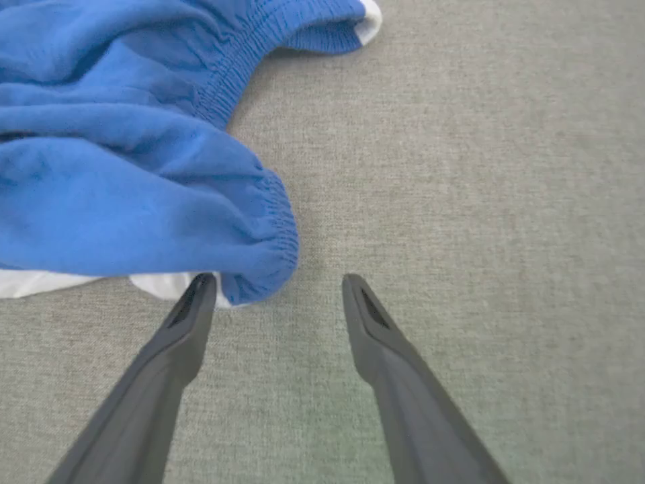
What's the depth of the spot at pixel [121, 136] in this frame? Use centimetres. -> About 10.8 centimeters.
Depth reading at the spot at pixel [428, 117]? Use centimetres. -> About 16.4 centimeters.
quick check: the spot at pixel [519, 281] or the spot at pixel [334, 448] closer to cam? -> The spot at pixel [334, 448].
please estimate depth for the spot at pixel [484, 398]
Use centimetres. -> About 12.2 centimeters.
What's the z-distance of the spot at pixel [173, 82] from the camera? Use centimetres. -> About 13.1 centimeters.
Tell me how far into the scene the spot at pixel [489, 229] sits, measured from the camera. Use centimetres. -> About 14.5 centimeters.
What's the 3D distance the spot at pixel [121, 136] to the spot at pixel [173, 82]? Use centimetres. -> About 3.7 centimeters.
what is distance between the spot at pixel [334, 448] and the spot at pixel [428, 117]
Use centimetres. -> About 14.7 centimeters.
